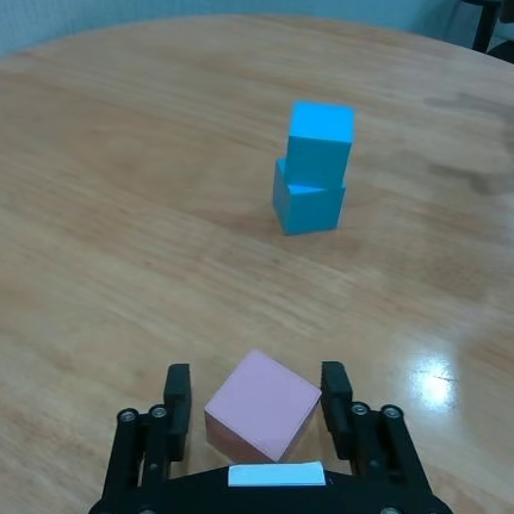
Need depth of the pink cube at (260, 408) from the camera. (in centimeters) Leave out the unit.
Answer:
16.0
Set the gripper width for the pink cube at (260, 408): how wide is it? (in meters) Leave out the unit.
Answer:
0.031
